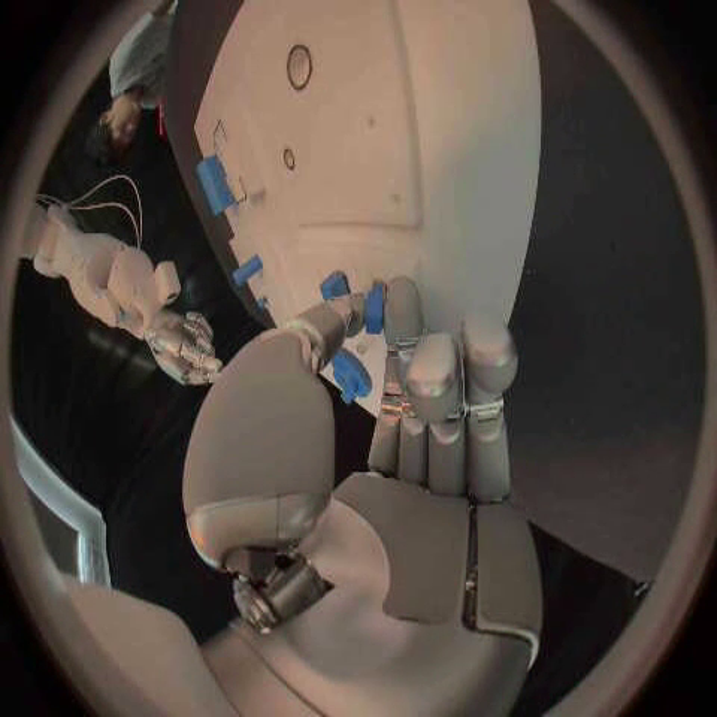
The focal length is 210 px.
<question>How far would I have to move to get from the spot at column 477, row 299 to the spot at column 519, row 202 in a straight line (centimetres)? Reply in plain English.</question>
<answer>5 cm</answer>
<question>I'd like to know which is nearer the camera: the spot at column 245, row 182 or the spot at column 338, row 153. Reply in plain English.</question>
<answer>The spot at column 338, row 153 is nearer the lens.</answer>
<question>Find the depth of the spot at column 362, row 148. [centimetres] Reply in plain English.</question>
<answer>That's 8 cm.</answer>
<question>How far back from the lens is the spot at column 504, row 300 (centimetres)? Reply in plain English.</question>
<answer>The spot at column 504, row 300 sits about 9 cm away.</answer>
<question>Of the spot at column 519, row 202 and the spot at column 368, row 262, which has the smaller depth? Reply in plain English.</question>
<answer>That would be the spot at column 519, row 202.</answer>
